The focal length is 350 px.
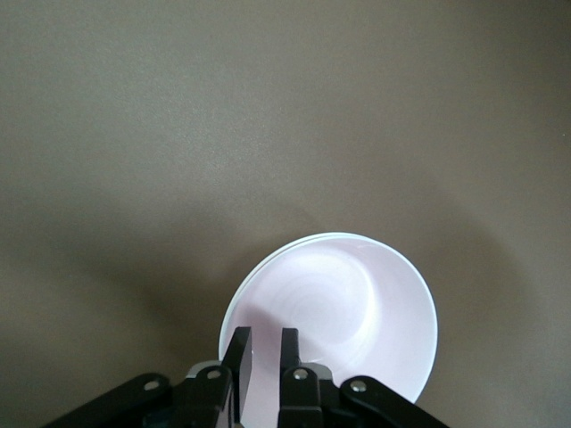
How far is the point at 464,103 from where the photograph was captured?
0.238 m

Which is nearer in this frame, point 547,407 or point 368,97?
point 368,97

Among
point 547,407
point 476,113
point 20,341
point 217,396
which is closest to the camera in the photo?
point 217,396

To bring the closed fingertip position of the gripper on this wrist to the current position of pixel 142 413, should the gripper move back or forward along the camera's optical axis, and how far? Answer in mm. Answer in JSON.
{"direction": "back", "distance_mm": 63}

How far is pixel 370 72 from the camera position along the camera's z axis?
0.221m

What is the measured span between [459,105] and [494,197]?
71 mm

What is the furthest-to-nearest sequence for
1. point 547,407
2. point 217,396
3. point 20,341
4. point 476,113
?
1. point 547,407
2. point 476,113
3. point 20,341
4. point 217,396

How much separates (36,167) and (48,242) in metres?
0.041

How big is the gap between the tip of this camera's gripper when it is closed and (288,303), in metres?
0.046

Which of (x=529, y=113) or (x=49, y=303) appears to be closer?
(x=49, y=303)

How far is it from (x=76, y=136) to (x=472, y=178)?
253mm

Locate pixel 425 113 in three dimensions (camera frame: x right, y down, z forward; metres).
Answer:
(0.092, -0.070, 0.232)

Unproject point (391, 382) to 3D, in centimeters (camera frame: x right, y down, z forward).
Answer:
(5.9, 9.5, 19.8)

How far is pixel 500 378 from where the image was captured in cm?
26.4

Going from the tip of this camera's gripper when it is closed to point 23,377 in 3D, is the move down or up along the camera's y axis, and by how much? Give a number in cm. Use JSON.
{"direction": "down", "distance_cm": 2.6}

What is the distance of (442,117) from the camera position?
0.235 m

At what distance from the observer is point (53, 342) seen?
0.191 metres

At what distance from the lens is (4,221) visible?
18.2cm

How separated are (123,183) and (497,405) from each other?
31.2cm

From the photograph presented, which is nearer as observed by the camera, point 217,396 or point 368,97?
point 217,396

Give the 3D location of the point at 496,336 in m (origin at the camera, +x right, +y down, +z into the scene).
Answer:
(0.158, 0.090, 0.260)

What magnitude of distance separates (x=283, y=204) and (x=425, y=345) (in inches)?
4.53

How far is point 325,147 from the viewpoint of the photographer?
21.8cm

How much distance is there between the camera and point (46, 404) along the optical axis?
19.2 cm

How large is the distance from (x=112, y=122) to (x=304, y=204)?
0.392 ft

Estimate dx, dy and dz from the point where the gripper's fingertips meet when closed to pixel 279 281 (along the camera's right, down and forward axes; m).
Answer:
(0.005, -0.025, 0.041)

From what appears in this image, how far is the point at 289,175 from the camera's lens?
21.5cm
